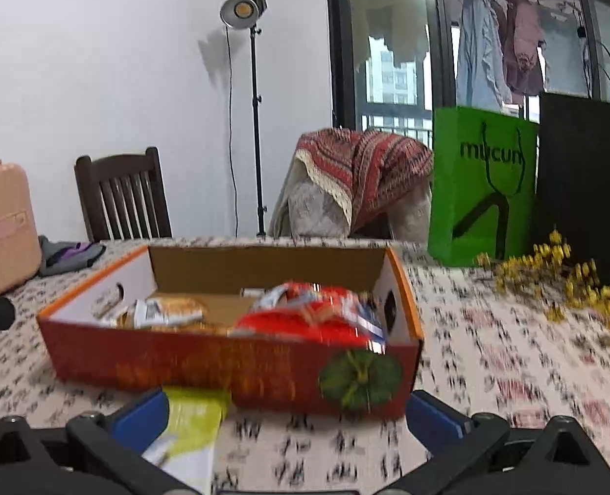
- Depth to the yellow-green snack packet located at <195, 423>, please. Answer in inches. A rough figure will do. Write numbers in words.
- nine inches
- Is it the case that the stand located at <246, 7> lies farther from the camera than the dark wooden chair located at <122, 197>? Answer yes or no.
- yes
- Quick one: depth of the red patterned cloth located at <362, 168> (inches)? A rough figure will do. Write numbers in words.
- forty-six inches
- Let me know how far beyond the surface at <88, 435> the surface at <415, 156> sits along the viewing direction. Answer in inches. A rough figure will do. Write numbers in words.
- forty-three inches
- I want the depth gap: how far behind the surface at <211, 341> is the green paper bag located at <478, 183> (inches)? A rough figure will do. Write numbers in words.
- twelve inches
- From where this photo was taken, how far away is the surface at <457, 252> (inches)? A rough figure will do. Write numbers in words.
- twenty-two inches
